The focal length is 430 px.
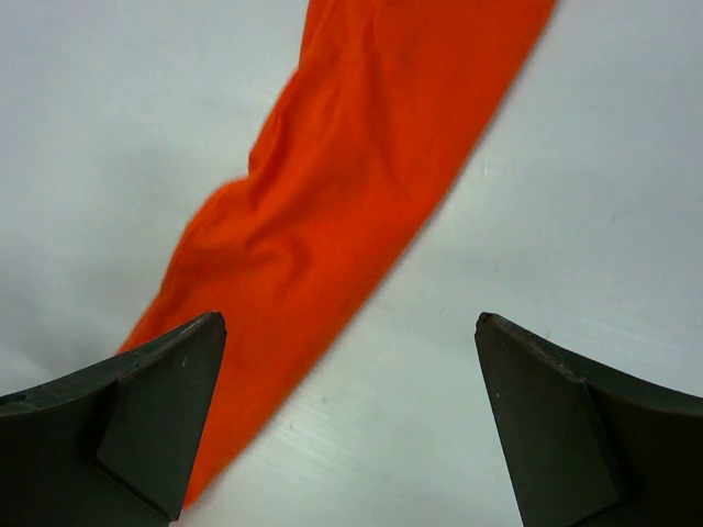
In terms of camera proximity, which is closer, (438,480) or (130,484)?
(130,484)

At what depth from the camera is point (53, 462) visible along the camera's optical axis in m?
0.066

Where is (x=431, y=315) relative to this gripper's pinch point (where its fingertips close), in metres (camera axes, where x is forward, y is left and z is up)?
(0.094, -0.047, -0.009)

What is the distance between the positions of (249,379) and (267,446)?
0.139ft

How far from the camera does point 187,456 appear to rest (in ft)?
0.382

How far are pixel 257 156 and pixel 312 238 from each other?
68 millimetres

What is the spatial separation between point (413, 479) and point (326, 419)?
0.190 feet

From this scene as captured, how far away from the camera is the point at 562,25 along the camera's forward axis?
0.239 metres

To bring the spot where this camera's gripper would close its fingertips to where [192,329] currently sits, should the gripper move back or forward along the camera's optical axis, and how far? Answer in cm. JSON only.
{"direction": "back", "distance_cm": 2.6}

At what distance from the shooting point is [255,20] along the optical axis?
0.294 meters

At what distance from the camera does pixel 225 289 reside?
0.269 metres

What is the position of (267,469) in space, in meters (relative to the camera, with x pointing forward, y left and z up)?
(0.260, 0.048, -0.125)

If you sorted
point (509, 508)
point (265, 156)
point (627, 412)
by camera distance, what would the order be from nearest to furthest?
point (627, 412) < point (509, 508) < point (265, 156)

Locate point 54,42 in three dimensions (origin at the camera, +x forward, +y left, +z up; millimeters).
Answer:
(344, 236, 177)

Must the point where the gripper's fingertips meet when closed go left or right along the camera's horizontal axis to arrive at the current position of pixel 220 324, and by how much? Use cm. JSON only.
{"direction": "left", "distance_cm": 4.3}

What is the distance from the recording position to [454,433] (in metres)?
0.233

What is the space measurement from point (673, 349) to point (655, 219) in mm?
65

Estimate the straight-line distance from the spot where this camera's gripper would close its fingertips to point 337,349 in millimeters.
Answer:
111

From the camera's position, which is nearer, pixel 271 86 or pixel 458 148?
pixel 458 148

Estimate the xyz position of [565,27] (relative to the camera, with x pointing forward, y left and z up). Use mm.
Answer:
(238, -121, 130)

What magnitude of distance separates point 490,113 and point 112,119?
26.8 cm

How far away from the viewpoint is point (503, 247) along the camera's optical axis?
23.6 cm

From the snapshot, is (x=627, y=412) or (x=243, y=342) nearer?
(x=627, y=412)

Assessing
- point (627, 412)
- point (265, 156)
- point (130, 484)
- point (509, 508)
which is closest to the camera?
point (627, 412)

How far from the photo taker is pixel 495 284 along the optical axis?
235mm

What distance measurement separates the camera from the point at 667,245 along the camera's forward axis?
214mm

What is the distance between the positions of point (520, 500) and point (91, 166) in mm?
343
